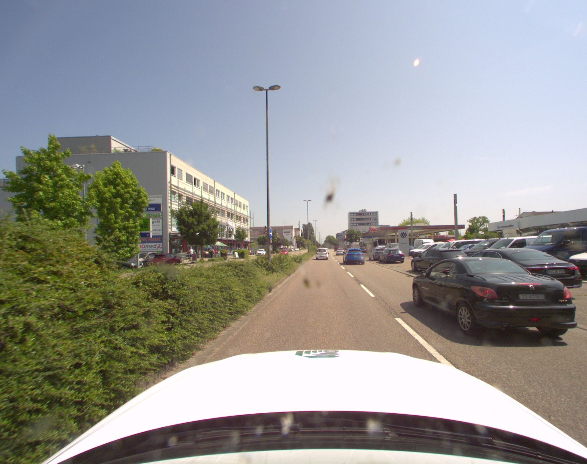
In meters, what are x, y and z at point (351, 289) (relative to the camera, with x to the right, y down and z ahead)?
(2.30, 2.19, 10.01)

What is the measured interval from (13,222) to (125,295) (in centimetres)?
103

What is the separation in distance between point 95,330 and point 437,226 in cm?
6526

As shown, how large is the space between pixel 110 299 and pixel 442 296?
224 inches

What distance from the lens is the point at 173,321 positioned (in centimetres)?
338

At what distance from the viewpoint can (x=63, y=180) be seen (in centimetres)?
1513

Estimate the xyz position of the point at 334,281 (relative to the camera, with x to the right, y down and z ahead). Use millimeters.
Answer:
(2065, 2394, 12854)

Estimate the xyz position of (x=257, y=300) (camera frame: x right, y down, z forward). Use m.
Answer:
(-0.97, 1.89, 7.39)

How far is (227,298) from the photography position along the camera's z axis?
5.32 meters

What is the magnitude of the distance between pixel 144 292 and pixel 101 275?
51 cm

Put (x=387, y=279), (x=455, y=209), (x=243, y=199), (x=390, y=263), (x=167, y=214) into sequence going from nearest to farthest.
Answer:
(x=387, y=279) → (x=390, y=263) → (x=455, y=209) → (x=167, y=214) → (x=243, y=199)

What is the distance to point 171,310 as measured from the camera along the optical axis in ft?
11.6

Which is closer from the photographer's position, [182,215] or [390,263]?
[390,263]

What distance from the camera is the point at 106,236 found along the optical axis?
3009mm

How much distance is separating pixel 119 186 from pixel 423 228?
5668cm

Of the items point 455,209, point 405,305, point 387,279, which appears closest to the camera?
point 405,305

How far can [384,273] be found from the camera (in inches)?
655

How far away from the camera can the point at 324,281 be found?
12889mm

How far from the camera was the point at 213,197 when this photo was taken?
5053 cm

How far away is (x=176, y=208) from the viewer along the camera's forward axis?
38.2m

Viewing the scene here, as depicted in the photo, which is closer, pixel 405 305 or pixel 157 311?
pixel 157 311

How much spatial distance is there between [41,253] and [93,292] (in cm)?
53

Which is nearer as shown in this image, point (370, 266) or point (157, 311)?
point (157, 311)
